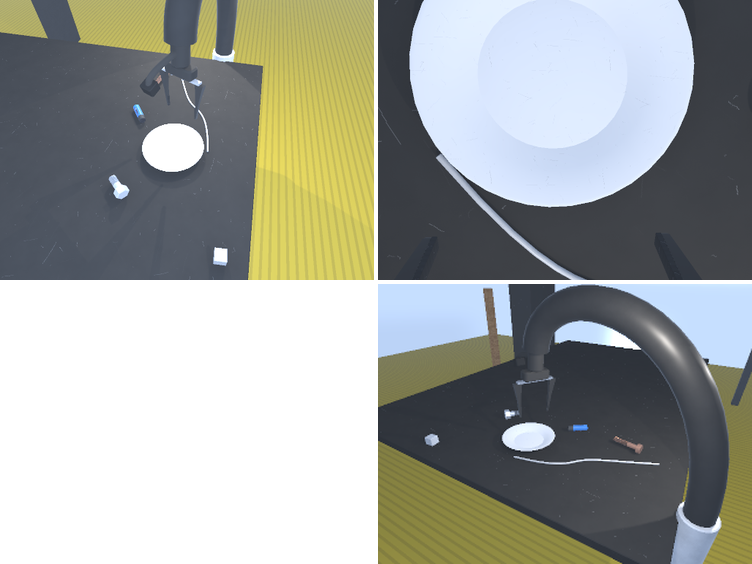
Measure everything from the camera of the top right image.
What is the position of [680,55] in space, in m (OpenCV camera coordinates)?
(0.071, -0.052, 0.222)

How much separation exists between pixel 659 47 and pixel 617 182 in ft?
0.31

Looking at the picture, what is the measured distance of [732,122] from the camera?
257 millimetres

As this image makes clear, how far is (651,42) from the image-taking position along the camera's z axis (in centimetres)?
22.6

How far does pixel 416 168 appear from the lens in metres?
0.27

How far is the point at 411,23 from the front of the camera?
23.3cm

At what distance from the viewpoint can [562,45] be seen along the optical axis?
234 mm

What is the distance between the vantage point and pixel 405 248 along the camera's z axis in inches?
11.48

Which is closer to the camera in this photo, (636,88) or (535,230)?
(636,88)

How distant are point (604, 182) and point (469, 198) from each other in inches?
4.16

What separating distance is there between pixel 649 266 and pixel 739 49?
181 mm

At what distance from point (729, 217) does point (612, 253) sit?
0.316 feet

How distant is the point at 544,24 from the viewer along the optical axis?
230 mm

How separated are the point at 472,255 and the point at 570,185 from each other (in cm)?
10.8

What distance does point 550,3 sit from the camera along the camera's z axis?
22.5cm

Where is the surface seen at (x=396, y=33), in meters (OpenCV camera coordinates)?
(-0.110, -0.069, 0.235)

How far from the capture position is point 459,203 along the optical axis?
0.28m

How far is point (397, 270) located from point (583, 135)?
195 millimetres

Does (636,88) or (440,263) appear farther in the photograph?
(440,263)

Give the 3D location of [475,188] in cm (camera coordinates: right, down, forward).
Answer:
(-6.8, 3.7, 27.3)
